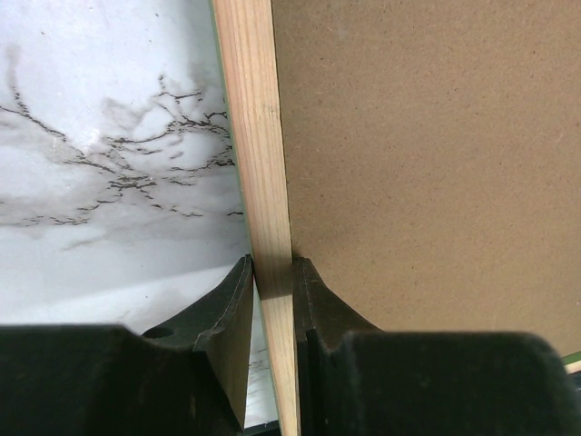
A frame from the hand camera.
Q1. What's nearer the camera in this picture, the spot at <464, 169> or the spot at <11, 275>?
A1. Comparing how far the spot at <464, 169> and the spot at <11, 275> are from the camera, the nearer is the spot at <11, 275>.

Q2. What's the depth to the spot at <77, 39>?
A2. The depth of the spot at <77, 39> is 100 millimetres.

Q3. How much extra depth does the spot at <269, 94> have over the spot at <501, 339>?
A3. From the viewpoint, the spot at <269, 94> is farther than the spot at <501, 339> by approximately 77 millimetres.

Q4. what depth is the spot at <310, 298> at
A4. Relative to the camera, the spot at <310, 298> sits at a depth of 98 millimetres.

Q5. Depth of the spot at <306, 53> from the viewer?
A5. The distance between the lens and the spot at <306, 53> is 117 millimetres.

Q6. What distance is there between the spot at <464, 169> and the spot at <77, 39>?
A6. The spot at <464, 169> and the spot at <77, 39> are 151 millimetres apart.

